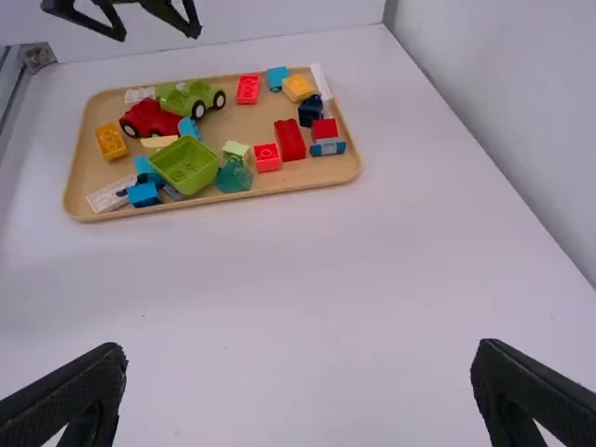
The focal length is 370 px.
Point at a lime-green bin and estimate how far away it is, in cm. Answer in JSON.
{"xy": [187, 163], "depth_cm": 46.3}
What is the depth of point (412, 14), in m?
0.681
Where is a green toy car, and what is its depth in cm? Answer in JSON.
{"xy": [191, 101], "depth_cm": 51.1}
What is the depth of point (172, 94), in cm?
52.3
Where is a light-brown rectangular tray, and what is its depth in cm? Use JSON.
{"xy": [247, 125], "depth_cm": 54.3}
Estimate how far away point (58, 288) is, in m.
0.388
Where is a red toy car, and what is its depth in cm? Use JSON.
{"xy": [145, 120], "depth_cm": 50.7}
